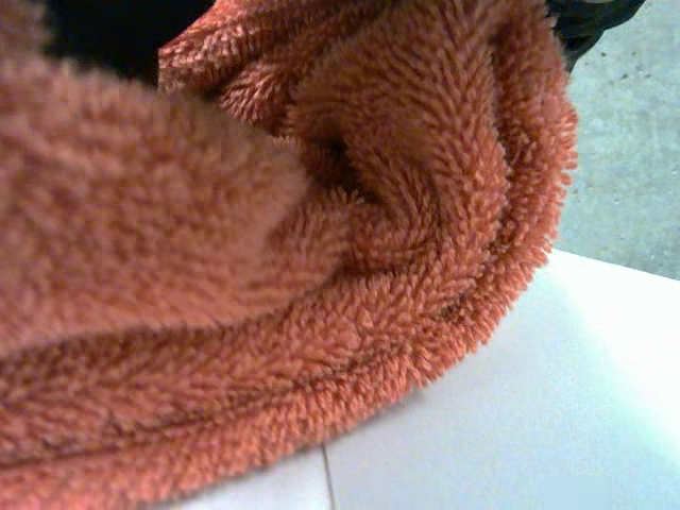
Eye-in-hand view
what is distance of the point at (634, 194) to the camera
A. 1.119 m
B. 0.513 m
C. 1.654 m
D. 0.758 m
B. 0.513 m
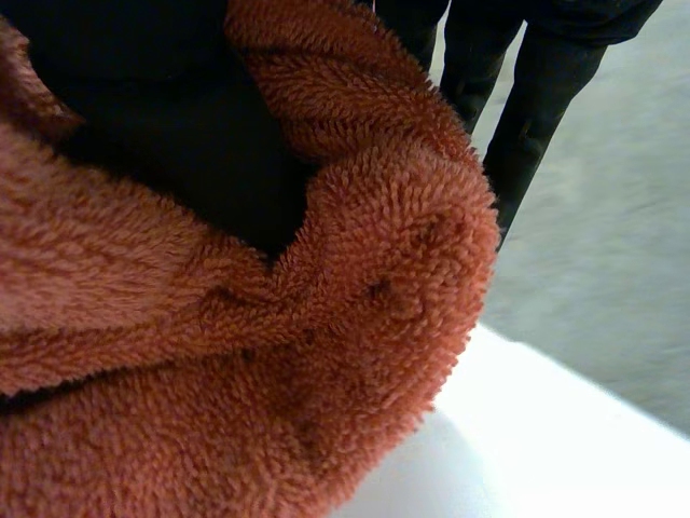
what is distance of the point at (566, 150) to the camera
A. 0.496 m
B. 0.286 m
A. 0.496 m
